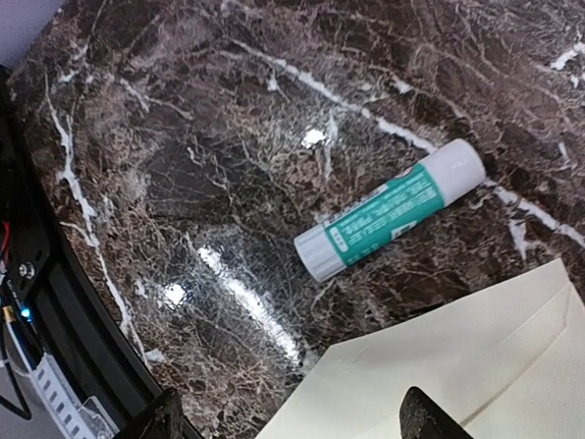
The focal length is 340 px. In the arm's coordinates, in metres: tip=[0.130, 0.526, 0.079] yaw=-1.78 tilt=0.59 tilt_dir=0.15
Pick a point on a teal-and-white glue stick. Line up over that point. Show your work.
Teal-and-white glue stick: pixel (444, 176)
Going straight down, the gripper lands at: (322, 355)
Offset right in the image ≈ 0.056 m
Offset up in the image ≈ 0.080 m
Image right, in the arm's axes = (cos(yaw), sin(yaw)) = (cos(-1.78), sin(-1.78)) = (-0.208, -0.978)
Image up, in the arm's axes = (-sin(yaw), cos(yaw)) = (0.978, -0.208)
Move = offset right * image right + offset up * image up = 0.056 * (-0.208, -0.978) + 0.080 * (0.978, -0.208) = (0.067, -0.071) m
Goal = tip + move = (0.130, 0.526) + (0.067, -0.071) = (0.197, 0.455) m
Length of the move = sqrt(0.067^2 + (-0.071)^2) = 0.098 m
Already lined up (within 0.02 m)? 0.098 >= 0.02, so no
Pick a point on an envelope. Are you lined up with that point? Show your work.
Envelope: pixel (511, 358)
Going straight down, the gripper lands at: (322, 355)
Offset right in the image ≈ 0.095 m
Offset up in the image ≈ -0.004 m
Image right, in the arm's axes = (cos(yaw), sin(yaw)) = (cos(-1.78), sin(-1.78)) = (-0.208, -0.978)
Image up, in the arm's axes = (-sin(yaw), cos(yaw)) = (0.978, -0.208)
Move = offset right * image right + offset up * image up = 0.095 * (-0.208, -0.978) + (-0.004) * (0.978, -0.208) = (-0.024, -0.092) m
Goal = tip + move = (0.130, 0.526) + (-0.024, -0.092) = (0.106, 0.434) m
Length of the move = sqrt((-0.024)^2 + (-0.092)^2) = 0.095 m
Lined up (within 0.02 m)? 0.095 >= 0.02, so no
